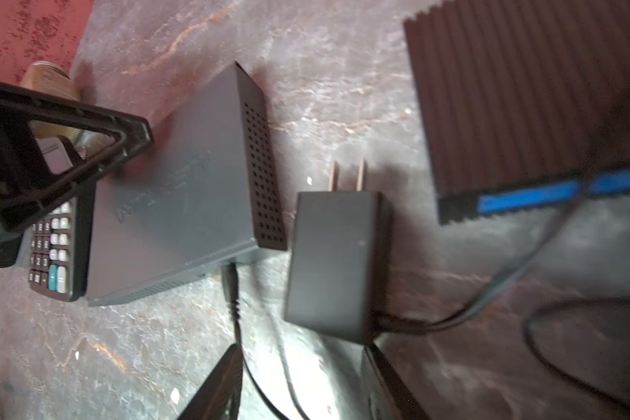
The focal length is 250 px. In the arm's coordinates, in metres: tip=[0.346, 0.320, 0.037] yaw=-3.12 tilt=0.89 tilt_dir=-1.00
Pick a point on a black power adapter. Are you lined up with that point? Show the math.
Black power adapter: pixel (335, 261)
Going straight down, the gripper lands at: (322, 346)
Error right in the picture ≈ 0.021 m
Error up in the picture ≈ 0.033 m
Picture right, in the arm's axes = (cos(yaw), sin(yaw)) = (cos(-3.12), sin(-3.12)) = (-1.000, -0.022)
Picture up, in the arm's axes = (-sin(yaw), cos(yaw)) = (0.022, -1.000)
Move = error right · picture right + error up · picture up = 0.021 · (-1.000, -0.022) + 0.033 · (0.022, -1.000) = (-0.020, -0.033) m
New position = tip + move = (0.346, 0.320) + (-0.020, -0.033) = (0.326, 0.287) m
Distance to move = √((-0.020)² + (-0.033)²) = 0.039 m
Lined up (within 0.02 m)? 0.039 ≥ 0.02, so no
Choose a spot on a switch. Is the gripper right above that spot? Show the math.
Switch: pixel (185, 200)
Going straight down, the gripper lands at: (322, 346)
Error right in the picture ≈ -0.069 m
Error up in the picture ≈ 0.069 m
Picture right, in the arm's axes = (cos(yaw), sin(yaw)) = (cos(-3.12), sin(-3.12)) = (-1.000, -0.022)
Picture up, in the arm's axes = (-sin(yaw), cos(yaw)) = (0.022, -1.000)
Move = error right · picture right + error up · picture up = -0.069 · (-1.000, -0.022) + 0.069 · (0.022, -1.000) = (0.071, -0.067) m
New position = tip + move = (0.346, 0.320) + (0.071, -0.067) = (0.417, 0.253) m
Distance to move = √(0.071² + (-0.067)²) = 0.098 m
Lined up (within 0.02 m)? 0.098 ≥ 0.02, so no
